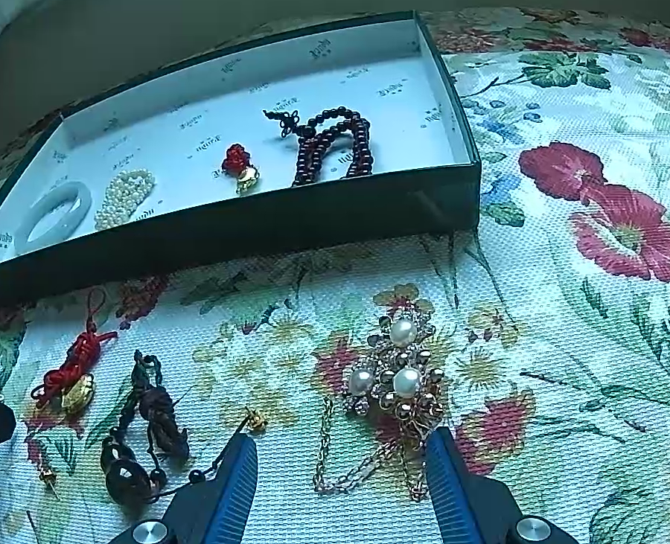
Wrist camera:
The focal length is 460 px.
What's the camera's distance to the pearl brooch @ (x=397, y=369)? Tell me briefly.
Depth: 14.0 centimeters.
Estimate how far the spot at (x=365, y=309) lies from the pearl brooch @ (x=397, y=369) in the physical scene. Tell me briefly.
About 4.1 centimeters apart.
Please verify whether the lens is less than 30 centimeters from the spot at (x=236, y=289).
yep
